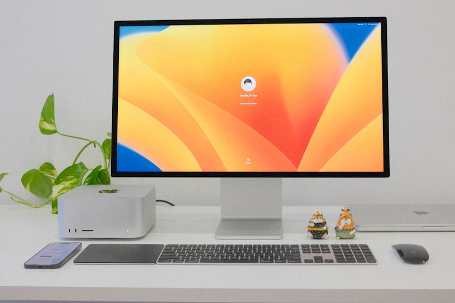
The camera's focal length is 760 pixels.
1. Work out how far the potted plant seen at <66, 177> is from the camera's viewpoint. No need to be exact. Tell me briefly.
Estimated at 6ft.
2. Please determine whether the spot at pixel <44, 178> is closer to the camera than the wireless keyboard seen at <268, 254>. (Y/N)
N
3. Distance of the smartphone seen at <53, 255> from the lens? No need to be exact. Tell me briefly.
5ft or so.
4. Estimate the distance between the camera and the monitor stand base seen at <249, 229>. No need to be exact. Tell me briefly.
Roughly 5ft from the viewpoint.
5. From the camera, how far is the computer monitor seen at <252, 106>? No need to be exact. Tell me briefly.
Estimated at 5ft.
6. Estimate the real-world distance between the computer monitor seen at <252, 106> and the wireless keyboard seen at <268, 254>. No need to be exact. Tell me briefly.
Somewhere around 1ft.
